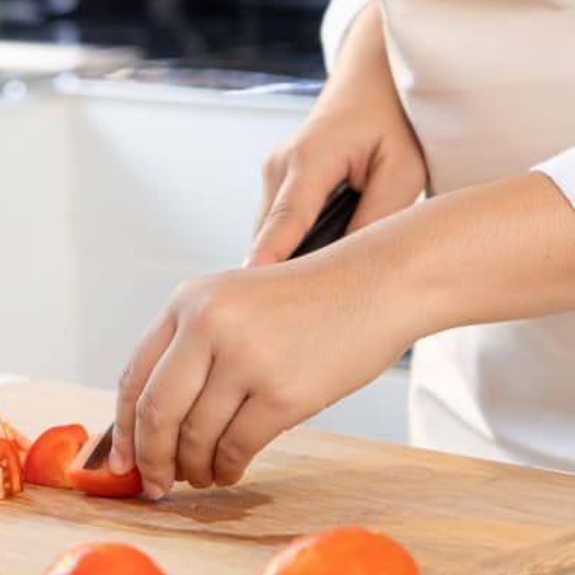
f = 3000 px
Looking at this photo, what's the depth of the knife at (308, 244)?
1.76 m.
